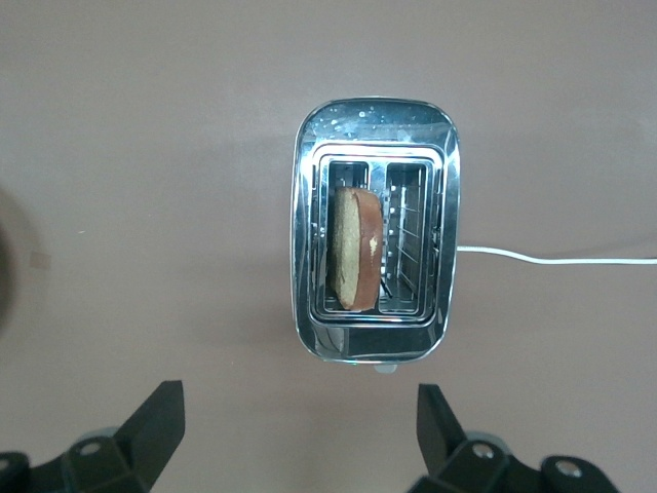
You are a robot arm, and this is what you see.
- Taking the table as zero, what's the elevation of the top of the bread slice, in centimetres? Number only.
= 24.0
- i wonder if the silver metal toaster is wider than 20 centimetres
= No.
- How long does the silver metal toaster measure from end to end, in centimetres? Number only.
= 24.5
